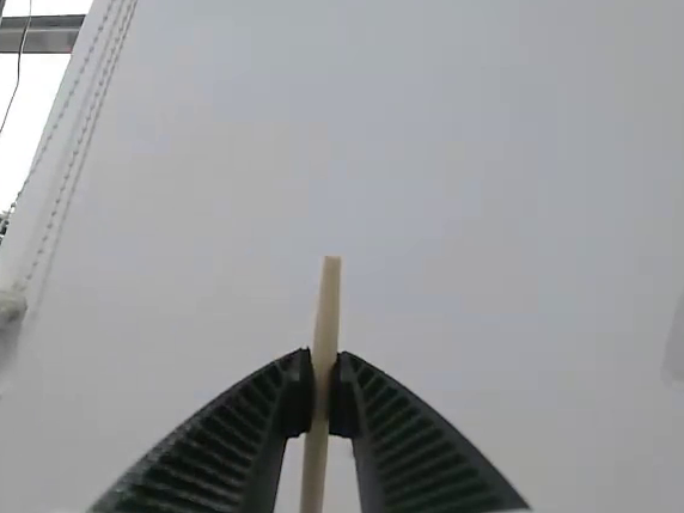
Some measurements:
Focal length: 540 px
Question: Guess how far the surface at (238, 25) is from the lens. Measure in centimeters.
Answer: That's 43.4 centimeters.

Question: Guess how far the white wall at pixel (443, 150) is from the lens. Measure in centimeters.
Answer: That's 37.9 centimeters.

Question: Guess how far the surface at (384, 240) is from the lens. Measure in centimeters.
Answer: That's 37.6 centimeters.

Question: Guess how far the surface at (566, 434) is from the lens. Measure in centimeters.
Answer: That's 33.4 centimeters.

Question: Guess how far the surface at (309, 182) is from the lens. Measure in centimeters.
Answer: That's 39.7 centimeters.

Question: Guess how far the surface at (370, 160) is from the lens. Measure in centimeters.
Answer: That's 39.0 centimeters.

